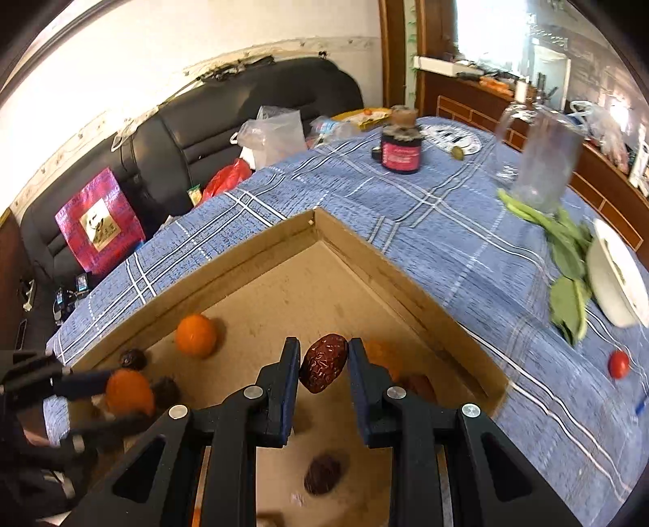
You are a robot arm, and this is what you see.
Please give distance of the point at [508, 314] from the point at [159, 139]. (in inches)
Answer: 43.3
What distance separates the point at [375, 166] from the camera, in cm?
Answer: 30.8
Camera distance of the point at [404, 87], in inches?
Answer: 39.4
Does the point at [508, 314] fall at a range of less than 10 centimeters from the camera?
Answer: No
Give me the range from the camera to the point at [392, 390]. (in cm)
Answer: 7.9
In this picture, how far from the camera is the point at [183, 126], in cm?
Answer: 72.1
